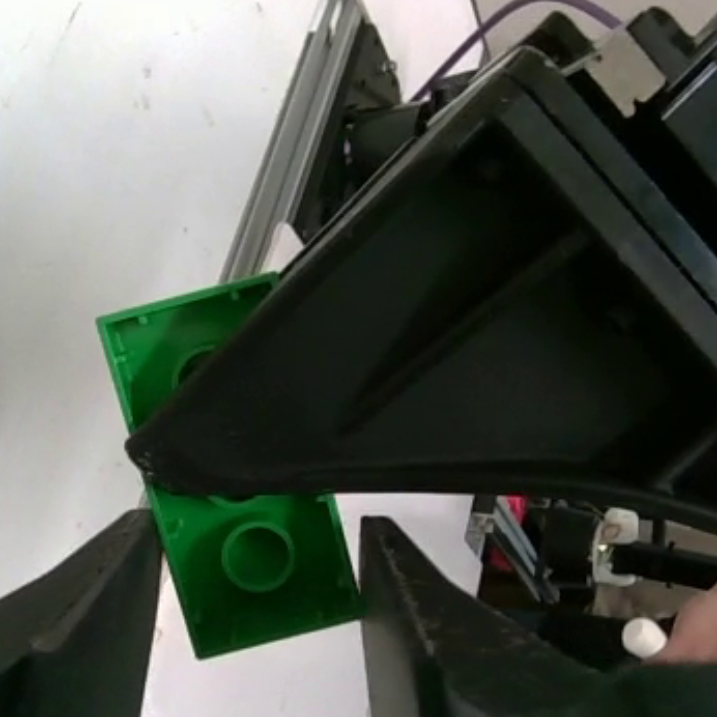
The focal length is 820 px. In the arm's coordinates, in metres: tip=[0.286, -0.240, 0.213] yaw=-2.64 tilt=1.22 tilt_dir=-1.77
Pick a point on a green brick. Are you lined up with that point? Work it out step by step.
Green brick: at (257, 566)
Where the gripper would land if it went straight down: (257, 532)
Gap right in the image ≈ -0.005 m
Gap up in the image ≈ -0.005 m
Image right, in the arm's axes = (cos(yaw), sin(yaw)) = (cos(-2.64), sin(-2.64)) = (-0.877, -0.481)
Image up, in the arm's axes = (-sin(yaw), cos(yaw)) = (0.481, -0.877)
Move = gap right × image right + gap up × image up = -0.005 × (-0.877, -0.481) + (-0.005) × (0.481, -0.877) = (0.002, 0.007) m
Target = tip + move = (0.286, -0.240) + (0.002, 0.007) = (0.288, -0.233) m
Length of the move = √(0.002² + 0.007²) = 0.007 m
Lined up (within 0.02 m)? 0.007 < 0.02, so yes
